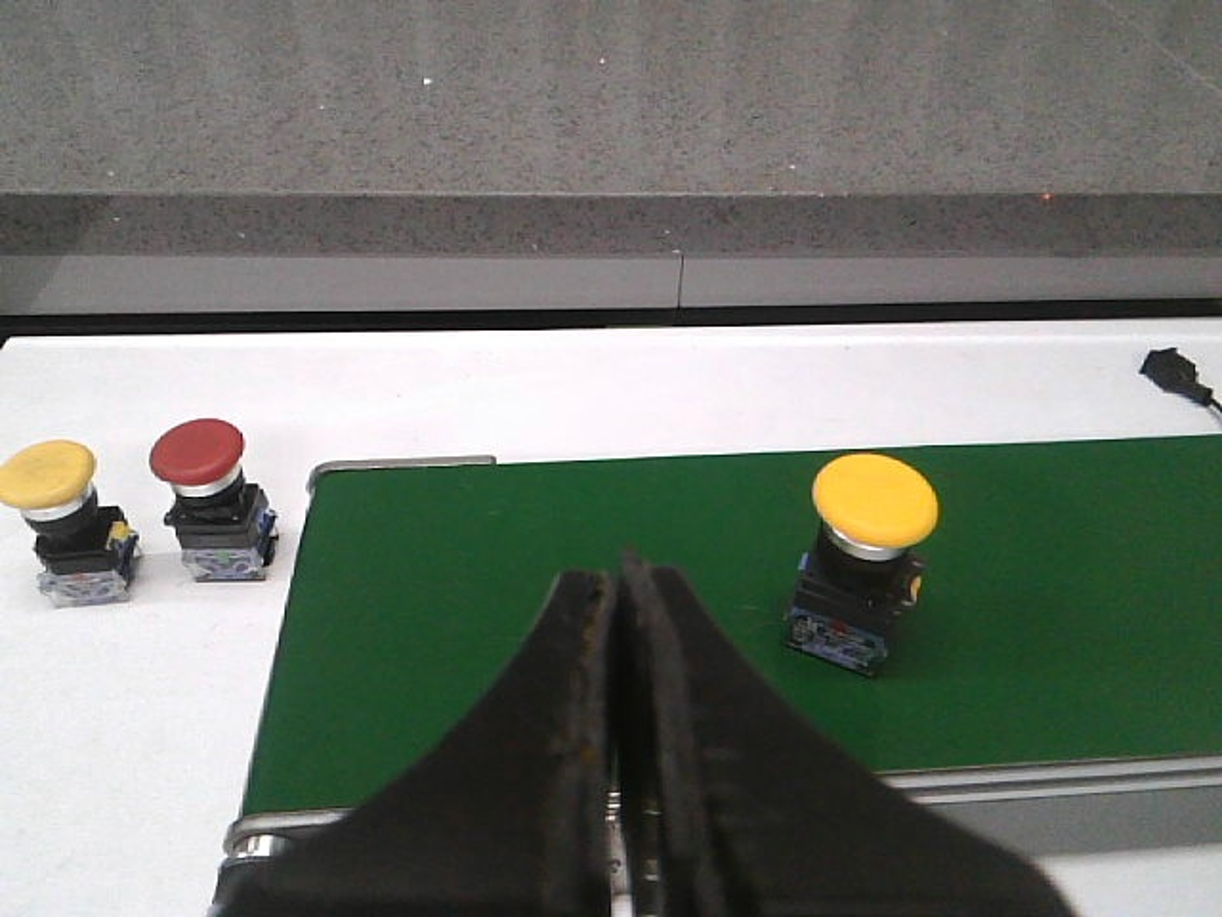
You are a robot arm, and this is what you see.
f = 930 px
(1) Is the yellow button @ (871,497)'s width under 3in?
Solution: Yes
(2) How far off is the green conveyor belt from whoever took this picture, in inches? Answer in a sentence.
Solution: The camera depth at the green conveyor belt is 13.6in.
(3) Estimate the distance from the camera to the yellow button @ (871,497). Answer in inches. Answer in a sentence.
Solution: Looking through the camera, the yellow button @ (871,497) is about 11.9in away.
